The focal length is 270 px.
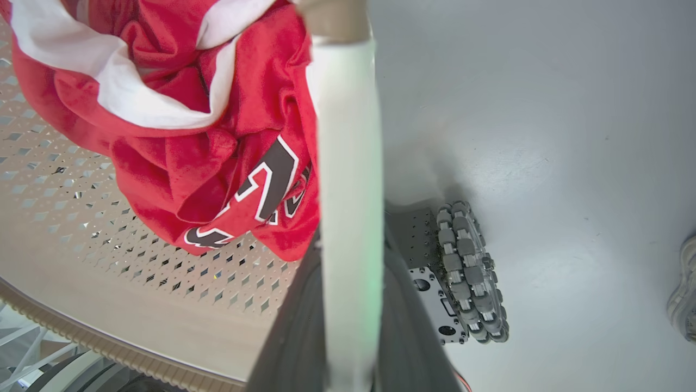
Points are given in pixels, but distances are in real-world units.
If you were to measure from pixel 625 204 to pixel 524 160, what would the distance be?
6.48 inches

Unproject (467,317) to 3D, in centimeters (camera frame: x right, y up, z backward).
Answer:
(14.0, -14.3, -30.4)

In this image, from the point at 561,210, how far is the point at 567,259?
0.100 meters

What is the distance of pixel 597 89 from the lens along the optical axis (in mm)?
333

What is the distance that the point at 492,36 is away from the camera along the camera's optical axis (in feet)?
1.104

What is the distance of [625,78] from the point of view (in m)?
0.320

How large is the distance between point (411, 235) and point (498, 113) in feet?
0.690

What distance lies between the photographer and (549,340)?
531 millimetres

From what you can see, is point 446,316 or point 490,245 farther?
point 490,245

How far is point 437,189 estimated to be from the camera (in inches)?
17.53

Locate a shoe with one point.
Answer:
(685, 288)

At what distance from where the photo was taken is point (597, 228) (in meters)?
0.404

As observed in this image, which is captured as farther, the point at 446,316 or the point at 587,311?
the point at 587,311

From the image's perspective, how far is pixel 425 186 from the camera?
0.448 meters

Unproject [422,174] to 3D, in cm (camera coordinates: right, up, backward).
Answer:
(12.6, 3.1, -44.0)

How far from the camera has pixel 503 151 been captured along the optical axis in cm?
39.1

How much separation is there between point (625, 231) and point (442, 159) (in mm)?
301
